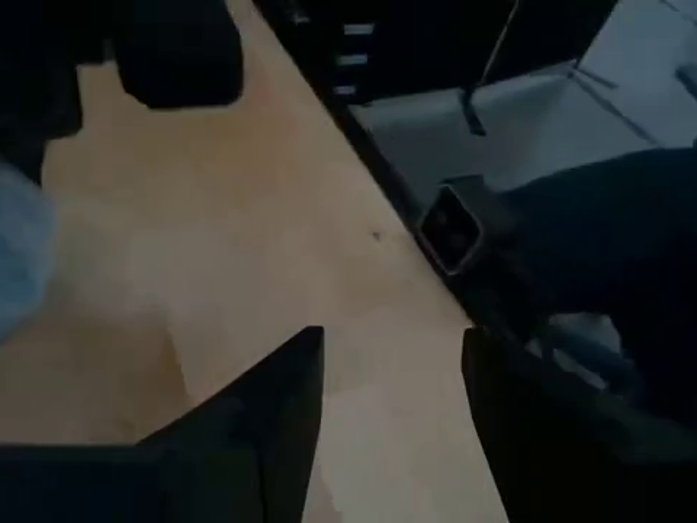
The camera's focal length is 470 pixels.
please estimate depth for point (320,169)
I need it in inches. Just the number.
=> 13.1
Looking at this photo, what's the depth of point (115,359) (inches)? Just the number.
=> 8.6
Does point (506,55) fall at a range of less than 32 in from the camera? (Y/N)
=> N.
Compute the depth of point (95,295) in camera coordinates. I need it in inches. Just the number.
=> 9.3
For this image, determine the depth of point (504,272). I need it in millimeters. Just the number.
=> 264
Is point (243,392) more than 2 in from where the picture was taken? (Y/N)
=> Y.
